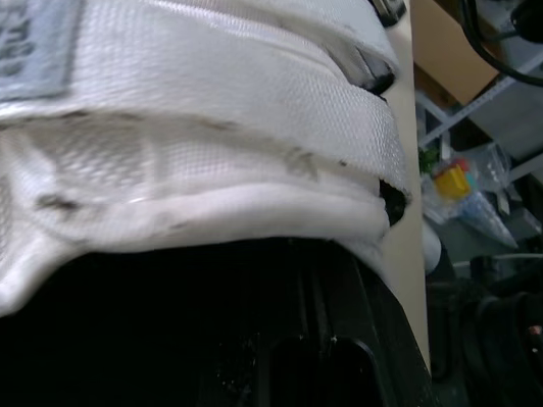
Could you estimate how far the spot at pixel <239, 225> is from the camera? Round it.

roughly 6cm

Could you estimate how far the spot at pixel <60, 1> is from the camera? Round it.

roughly 5cm

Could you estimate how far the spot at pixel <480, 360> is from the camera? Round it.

roughly 25cm

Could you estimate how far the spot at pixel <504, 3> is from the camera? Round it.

roughly 28cm

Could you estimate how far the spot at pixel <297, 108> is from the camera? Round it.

roughly 6cm

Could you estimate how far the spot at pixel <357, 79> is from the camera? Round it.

roughly 8cm

